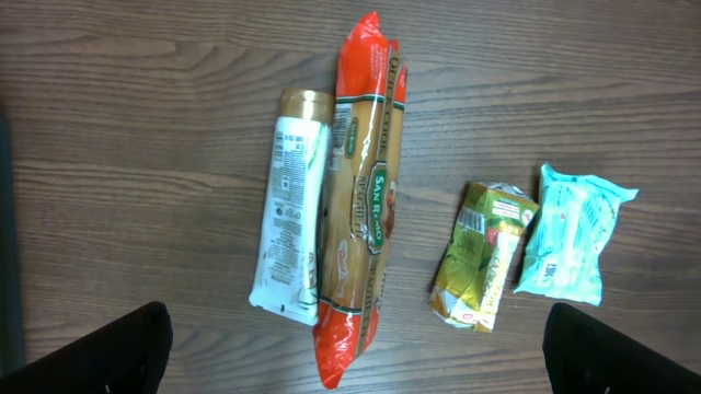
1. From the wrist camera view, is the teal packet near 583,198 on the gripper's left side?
No
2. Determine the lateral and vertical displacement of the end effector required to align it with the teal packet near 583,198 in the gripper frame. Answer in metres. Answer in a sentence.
It's 0.218 m to the right and 0.074 m down in the gripper's frame.
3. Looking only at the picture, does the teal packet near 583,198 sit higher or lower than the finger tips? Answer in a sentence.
In the picture, the teal packet near 583,198 appears higher than the finger tips.
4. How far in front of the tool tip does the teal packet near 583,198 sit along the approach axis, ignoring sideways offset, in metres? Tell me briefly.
Approx. 0.228 m.
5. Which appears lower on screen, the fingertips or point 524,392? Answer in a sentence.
In the photo, point 524,392 appears lower than the fingertips.
